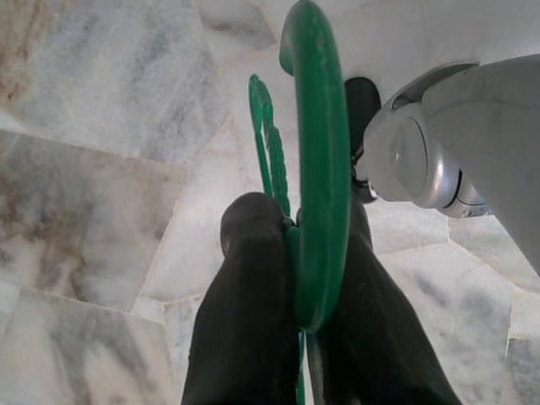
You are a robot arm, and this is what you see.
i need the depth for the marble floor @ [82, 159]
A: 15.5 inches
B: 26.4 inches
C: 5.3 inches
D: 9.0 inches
B: 26.4 inches
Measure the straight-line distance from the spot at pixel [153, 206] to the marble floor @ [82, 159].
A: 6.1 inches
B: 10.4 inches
A: 6.1 inches
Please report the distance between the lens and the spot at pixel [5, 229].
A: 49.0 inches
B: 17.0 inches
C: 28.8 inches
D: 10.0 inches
C: 28.8 inches
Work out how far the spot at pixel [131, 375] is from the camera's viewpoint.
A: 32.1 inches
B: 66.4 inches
A: 32.1 inches
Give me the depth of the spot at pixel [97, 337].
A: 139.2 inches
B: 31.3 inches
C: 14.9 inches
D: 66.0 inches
B: 31.3 inches
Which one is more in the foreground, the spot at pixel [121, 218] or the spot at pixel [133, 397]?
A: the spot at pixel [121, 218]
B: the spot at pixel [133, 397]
A: the spot at pixel [121, 218]
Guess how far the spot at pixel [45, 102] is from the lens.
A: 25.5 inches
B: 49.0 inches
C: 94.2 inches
A: 25.5 inches
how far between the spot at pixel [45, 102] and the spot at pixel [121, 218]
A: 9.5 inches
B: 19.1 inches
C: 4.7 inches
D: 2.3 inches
A: 9.5 inches
